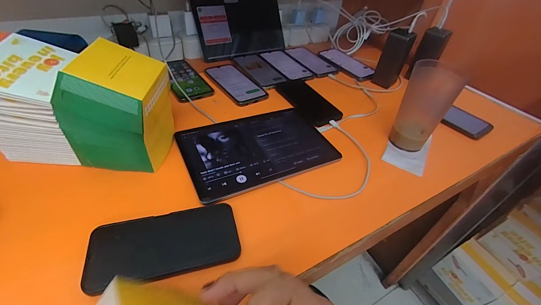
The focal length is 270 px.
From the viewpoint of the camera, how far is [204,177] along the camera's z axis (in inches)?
15.44

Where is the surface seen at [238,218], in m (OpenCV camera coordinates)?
(-0.042, 0.088, 0.353)

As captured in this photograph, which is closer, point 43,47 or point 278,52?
point 43,47

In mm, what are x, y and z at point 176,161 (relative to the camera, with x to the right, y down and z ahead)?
(-148, 14, 415)

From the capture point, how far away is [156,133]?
1.298ft

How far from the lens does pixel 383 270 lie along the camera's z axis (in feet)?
3.78

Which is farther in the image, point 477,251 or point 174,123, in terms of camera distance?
point 477,251

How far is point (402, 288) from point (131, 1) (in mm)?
1371

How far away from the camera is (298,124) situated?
52.3 cm

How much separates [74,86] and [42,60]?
10.4cm

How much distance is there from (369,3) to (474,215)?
817 mm

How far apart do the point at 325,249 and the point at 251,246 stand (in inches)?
3.68

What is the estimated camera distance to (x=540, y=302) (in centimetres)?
86.1

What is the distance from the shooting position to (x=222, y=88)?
587 millimetres

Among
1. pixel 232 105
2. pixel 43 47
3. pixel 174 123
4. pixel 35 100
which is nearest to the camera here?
pixel 35 100

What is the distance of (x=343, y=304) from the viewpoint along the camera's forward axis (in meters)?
1.08

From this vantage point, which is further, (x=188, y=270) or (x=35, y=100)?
(x=35, y=100)

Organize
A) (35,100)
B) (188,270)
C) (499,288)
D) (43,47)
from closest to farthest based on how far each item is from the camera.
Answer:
(188,270), (35,100), (43,47), (499,288)

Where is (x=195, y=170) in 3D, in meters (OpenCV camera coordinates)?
(-0.113, 0.028, 0.399)

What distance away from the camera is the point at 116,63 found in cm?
33.5

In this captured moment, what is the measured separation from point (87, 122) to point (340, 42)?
2.364 feet

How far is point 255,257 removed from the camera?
31.8 cm

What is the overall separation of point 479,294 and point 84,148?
47.98 inches
